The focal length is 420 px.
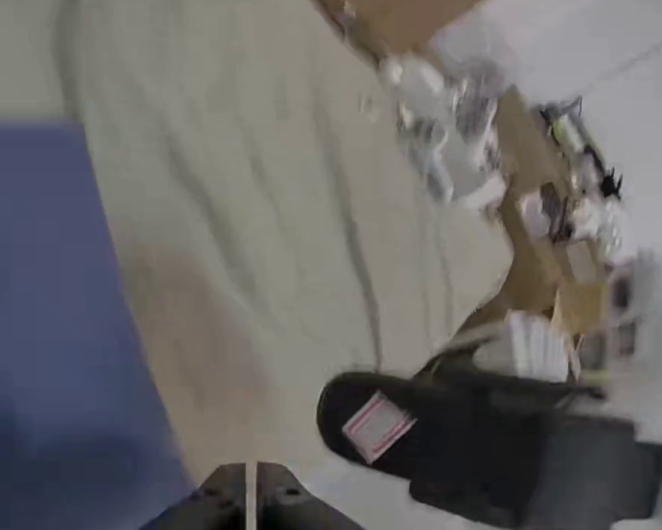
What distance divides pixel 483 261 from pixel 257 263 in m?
0.546

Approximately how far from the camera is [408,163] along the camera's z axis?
57.7cm

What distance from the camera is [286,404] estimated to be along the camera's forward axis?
0.212 metres

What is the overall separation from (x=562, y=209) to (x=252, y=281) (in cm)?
162.8

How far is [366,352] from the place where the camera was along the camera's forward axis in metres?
0.293

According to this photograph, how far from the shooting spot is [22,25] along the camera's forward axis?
16.3cm

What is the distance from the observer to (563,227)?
1496mm

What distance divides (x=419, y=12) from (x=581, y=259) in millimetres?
1003

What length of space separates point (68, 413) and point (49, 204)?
8.5 cm

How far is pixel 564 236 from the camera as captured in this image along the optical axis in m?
1.479

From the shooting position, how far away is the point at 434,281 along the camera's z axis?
461mm

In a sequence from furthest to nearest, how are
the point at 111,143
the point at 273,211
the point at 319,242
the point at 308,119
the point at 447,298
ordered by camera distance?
the point at 447,298, the point at 308,119, the point at 319,242, the point at 273,211, the point at 111,143

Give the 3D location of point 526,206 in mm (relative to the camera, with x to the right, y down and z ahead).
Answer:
(658, -199, 1340)

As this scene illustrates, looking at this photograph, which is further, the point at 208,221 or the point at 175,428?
the point at 208,221

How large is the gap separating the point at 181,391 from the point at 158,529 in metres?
0.101

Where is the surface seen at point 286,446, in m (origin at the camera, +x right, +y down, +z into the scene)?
(-0.020, 0.091, 0.200)

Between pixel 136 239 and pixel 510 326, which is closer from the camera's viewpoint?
pixel 136 239

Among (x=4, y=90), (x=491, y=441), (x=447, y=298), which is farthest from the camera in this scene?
(x=447, y=298)

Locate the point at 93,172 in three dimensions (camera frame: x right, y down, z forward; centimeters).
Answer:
(-10.6, -4.4, 17.0)

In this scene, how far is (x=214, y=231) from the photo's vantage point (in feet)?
0.721

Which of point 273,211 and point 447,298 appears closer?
point 273,211

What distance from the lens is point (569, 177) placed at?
1997 millimetres

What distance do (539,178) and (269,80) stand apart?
1.478 metres
